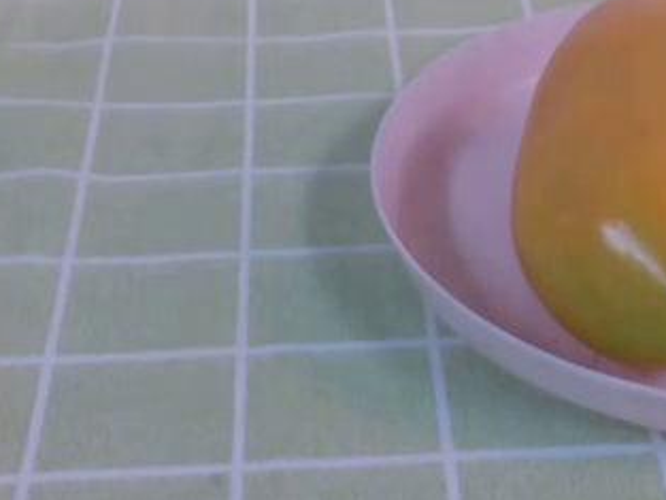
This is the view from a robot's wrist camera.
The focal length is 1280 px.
Quick check: how far is the surface at (207, 424) from the surface at (409, 456)? I need it in centimetres.

It's about 4.9 centimetres.

distance camera the surface at (545, 292)
I need it in centimetres.

Estimated at 29.0 centimetres.

the surface at (460, 486) vs the surface at (281, 94), which is further away

I'd go with the surface at (281, 94).

How far into the scene is the surface at (207, 424), counting from the camera? I need it in centimetres.

Maybe 29.9 centimetres.

